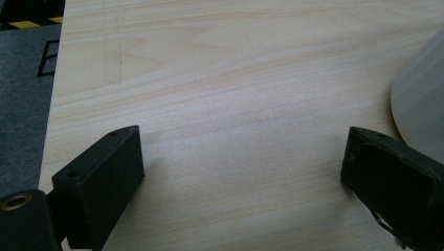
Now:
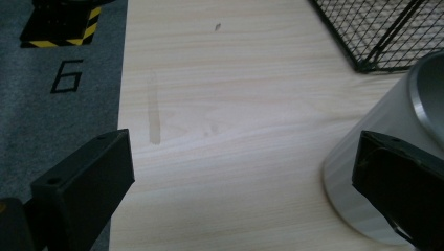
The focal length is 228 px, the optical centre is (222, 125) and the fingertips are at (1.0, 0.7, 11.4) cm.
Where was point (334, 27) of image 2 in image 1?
out of view
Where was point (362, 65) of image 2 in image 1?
out of view
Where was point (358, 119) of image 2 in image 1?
[430, 31]
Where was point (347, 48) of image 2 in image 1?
out of view
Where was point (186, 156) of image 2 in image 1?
[163, 97]
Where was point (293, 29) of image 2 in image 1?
out of view
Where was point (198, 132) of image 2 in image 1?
[181, 63]
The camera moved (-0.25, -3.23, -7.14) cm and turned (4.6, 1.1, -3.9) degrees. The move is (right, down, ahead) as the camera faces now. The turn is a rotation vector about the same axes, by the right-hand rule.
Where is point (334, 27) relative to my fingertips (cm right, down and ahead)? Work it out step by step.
Same point in image 1: out of view, so can't triangulate
Depth ≈ 27.9 cm
Right of the camera ≈ 13.9 cm
Down from the camera ≈ -12.1 cm
From the fingertips = (right, down, depth) − fingertips = (13.9, -12.1, 27.9) − (1.0, 0.7, 11.4) = (12.9, -12.8, 16.5) cm
Is that point where the fingertips would close? no
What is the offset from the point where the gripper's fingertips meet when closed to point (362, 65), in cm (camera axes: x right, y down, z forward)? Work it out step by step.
Same point in image 1: out of view, so can't triangulate
Depth ≈ 24.2 cm
Right of the camera ≈ 15.1 cm
Down from the camera ≈ -6.5 cm
From the fingertips = (right, down, depth) − fingertips = (15.1, -6.5, 24.2) − (1.0, 0.7, 11.4) = (14.1, -7.2, 12.8) cm
Is that point where the fingertips would close? no
